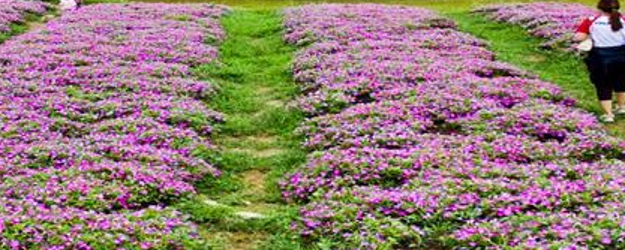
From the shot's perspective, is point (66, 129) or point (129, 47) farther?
point (129, 47)

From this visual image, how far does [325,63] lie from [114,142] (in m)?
8.79

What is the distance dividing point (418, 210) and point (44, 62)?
14.2m

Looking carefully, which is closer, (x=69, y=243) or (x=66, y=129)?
(x=69, y=243)

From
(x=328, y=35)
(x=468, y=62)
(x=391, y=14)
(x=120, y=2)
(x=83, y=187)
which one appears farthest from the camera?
(x=120, y=2)

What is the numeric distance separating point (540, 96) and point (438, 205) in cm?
810

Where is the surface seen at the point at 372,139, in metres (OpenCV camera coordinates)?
(1.06, 0.26, 14.56)

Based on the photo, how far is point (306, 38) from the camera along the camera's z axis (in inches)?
1071

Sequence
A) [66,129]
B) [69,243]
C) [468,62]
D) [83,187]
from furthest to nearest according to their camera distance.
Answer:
[468,62] → [66,129] → [83,187] → [69,243]

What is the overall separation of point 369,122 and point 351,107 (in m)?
1.77

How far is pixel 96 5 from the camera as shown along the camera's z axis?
37003 mm

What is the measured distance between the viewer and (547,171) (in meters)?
12.6

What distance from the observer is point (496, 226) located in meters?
10.2

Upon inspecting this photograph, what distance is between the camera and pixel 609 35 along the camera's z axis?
1653cm

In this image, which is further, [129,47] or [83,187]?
[129,47]

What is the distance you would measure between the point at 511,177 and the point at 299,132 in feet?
16.8

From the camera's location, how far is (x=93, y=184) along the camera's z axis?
12.2 metres

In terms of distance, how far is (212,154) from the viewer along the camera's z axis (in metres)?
14.9

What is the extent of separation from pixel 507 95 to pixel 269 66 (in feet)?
27.3

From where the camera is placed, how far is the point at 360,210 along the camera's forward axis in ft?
37.2

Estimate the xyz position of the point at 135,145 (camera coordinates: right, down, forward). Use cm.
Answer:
(-326, 39, 1433)

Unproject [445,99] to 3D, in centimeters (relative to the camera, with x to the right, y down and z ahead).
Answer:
(282, -57, 1719)

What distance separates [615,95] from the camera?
18.1m
